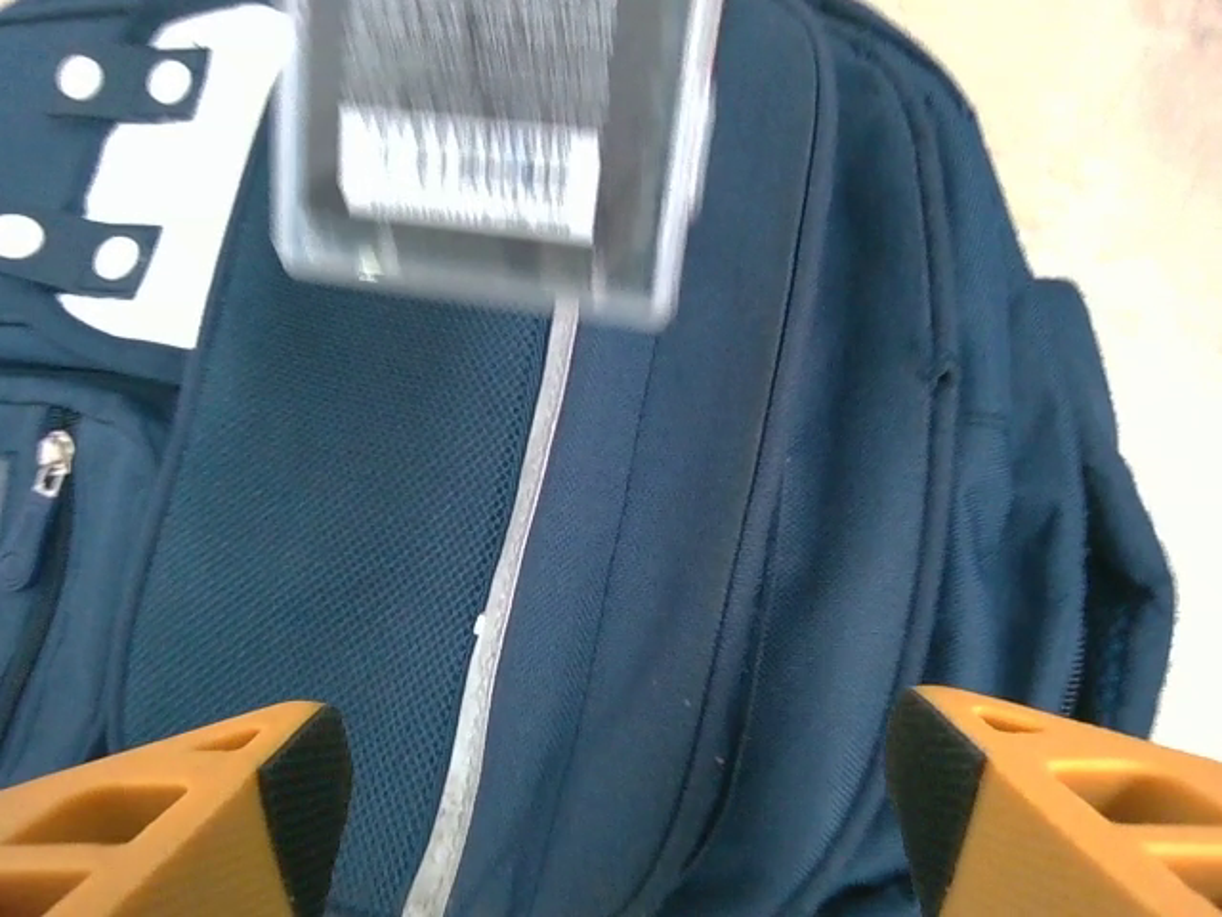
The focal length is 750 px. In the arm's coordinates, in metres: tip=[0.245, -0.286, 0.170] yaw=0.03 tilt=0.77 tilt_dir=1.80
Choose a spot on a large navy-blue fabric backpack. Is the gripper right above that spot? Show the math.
Large navy-blue fabric backpack: pixel (613, 587)
Where the gripper would land: (657, 712)
Gap right in the picture ≈ -0.008 m
Gap up in the picture ≈ 0.024 m
Picture right, in the arm's axes = (cos(yaw), sin(yaw)) = (cos(0.03), sin(0.03)) = (1.000, 0.030)
Picture up, in the arm's axes = (-sin(yaw), cos(yaw)) = (-0.030, 1.000)
Move = gap right · picture right + gap up · picture up = -0.008 · (1.000, 0.030) + 0.024 · (-0.030, 1.000) = (-0.009, 0.024) m
Goal = tip + move = (0.245, -0.286) + (-0.009, 0.024) = (0.236, -0.262) m
Length of the move = √((-0.009)² + 0.024²) = 0.026 m
Lined up (within 0.02 m)? 0.026 ≥ 0.02, so no
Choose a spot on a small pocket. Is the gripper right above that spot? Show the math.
Small pocket: pixel (79, 444)
Where the gripper would land: (657, 712)
Gap right in the picture ≈ -0.178 m
Gap up in the picture ≈ 0.072 m
Picture right, in the arm's axes = (cos(yaw), sin(yaw)) = (cos(0.03), sin(0.03)) = (1.000, 0.030)
Picture up, in the arm's axes = (-sin(yaw), cos(yaw)) = (-0.030, 1.000)
Move = gap right · picture right + gap up · picture up = -0.178 · (1.000, 0.030) + 0.072 · (-0.030, 1.000) = (-0.180, 0.067) m
Goal = tip + move = (0.245, -0.286) + (-0.180, 0.067) = (0.065, -0.219) m
Length of the move = √((-0.180)² + 0.067²) = 0.192 m
Lined up (within 0.02 m)? 0.192 ≥ 0.02, so no
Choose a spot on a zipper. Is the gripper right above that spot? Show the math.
Zipper: pixel (41, 535)
Where the gripper would land: (657, 712)
Gap right in the picture ≈ -0.191 m
Gap up in the picture ≈ 0.046 m
Picture right, in the arm's axes = (cos(yaw), sin(yaw)) = (cos(0.03), sin(0.03)) = (1.000, 0.030)
Picture up, in the arm's axes = (-sin(yaw), cos(yaw)) = (-0.030, 1.000)
Move = gap right · picture right + gap up · picture up = -0.191 · (1.000, 0.030) + 0.046 · (-0.030, 1.000) = (-0.192, 0.040) m
Goal = tip + move = (0.245, -0.286) + (-0.192, 0.040) = (0.053, -0.246) m
Length of the move = √((-0.192)² + 0.040²) = 0.196 m
Lined up (within 0.02 m)? 0.196 ≥ 0.02, so no
